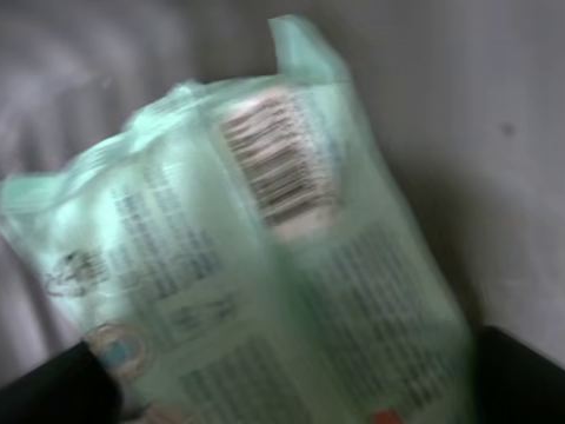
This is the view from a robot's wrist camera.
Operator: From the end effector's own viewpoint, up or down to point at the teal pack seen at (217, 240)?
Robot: up
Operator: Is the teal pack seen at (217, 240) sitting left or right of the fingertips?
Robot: left
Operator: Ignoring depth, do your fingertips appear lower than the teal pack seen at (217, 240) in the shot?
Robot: yes
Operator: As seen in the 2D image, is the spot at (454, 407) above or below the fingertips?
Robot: below
